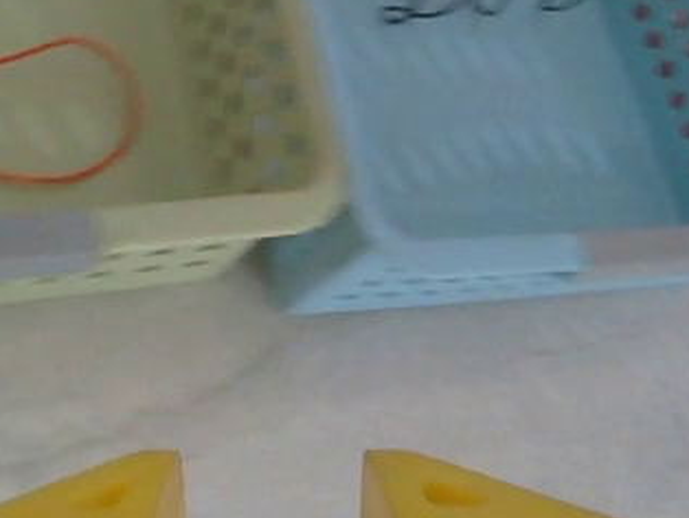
> Given the spot at (172, 341) and the spot at (540, 181), return the one closer to the camera.
A. the spot at (540, 181)
B. the spot at (172, 341)
B.
> Given the spot at (521, 424) and the spot at (286, 99), return the one closer to the camera.
A. the spot at (286, 99)
B. the spot at (521, 424)
A.
> Given the spot at (286, 372) and the spot at (565, 139), return the one closer to the camera.
A. the spot at (565, 139)
B. the spot at (286, 372)
B.
> What's the 3D distance the spot at (521, 424) to the spot at (540, 181)?
A. 4.5 centimetres
B. 2.1 centimetres
C. 1.0 centimetres
D. 9.9 centimetres
D.
